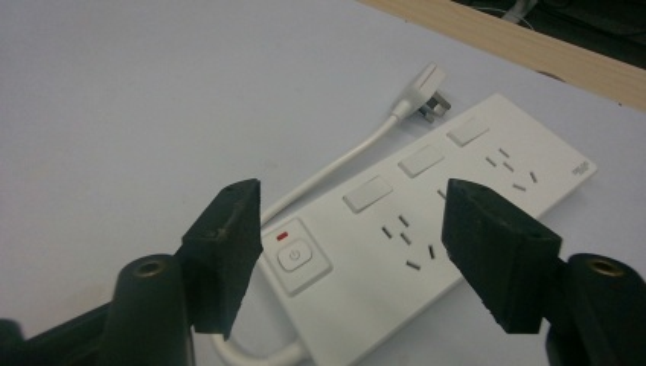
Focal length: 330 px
**Looking from the camera, how much further away is the power button at (x=296, y=256) than the spot at (x=506, y=317)?**
4.3 inches.

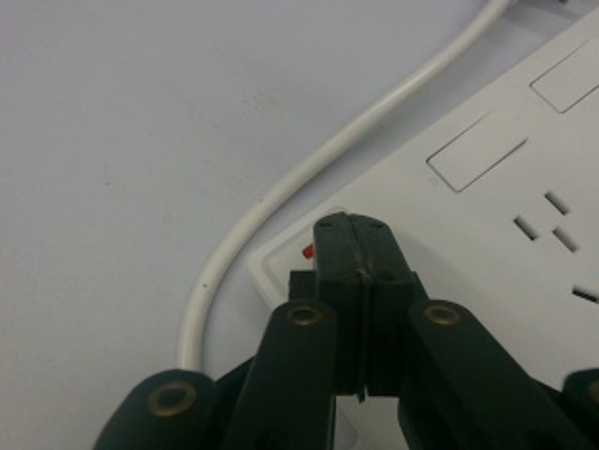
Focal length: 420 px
**Looking from the camera, how much further away is the spot at (x=198, y=70) than the spot at (x=152, y=256)?**
1.0 inches.

